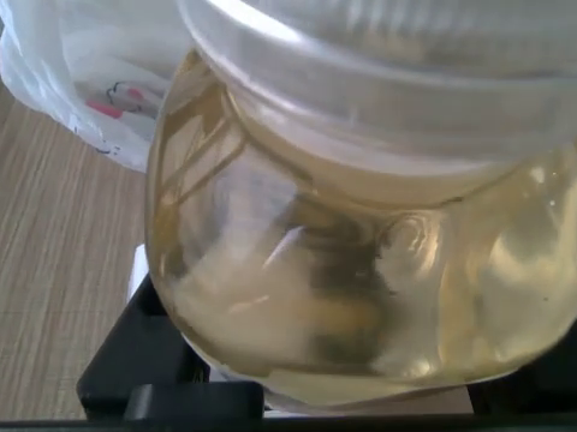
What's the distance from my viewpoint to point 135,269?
25.1cm.
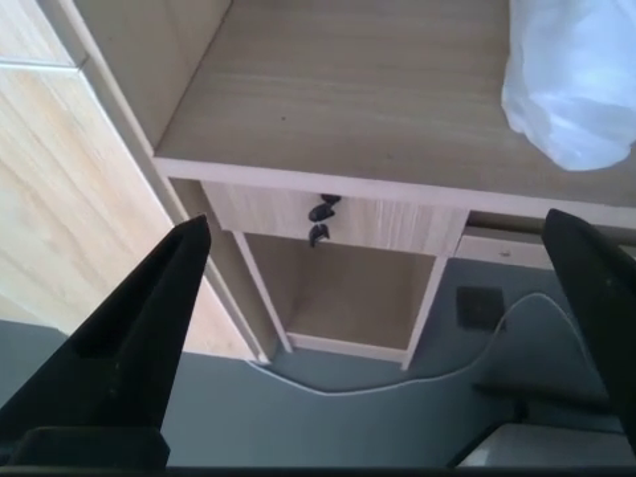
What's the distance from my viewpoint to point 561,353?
99.9cm.
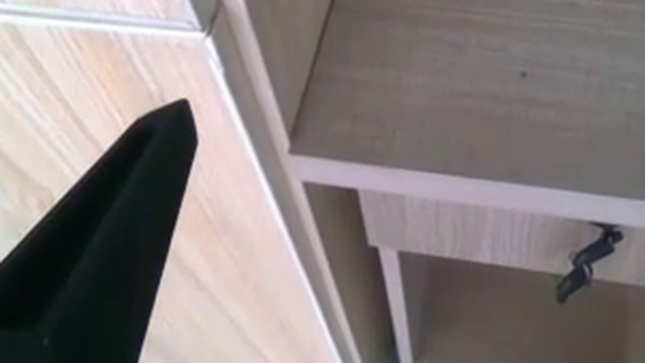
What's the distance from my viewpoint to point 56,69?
31.5cm.
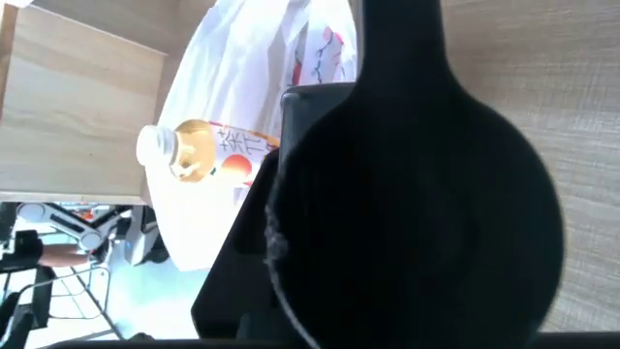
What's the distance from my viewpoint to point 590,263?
22.0cm.
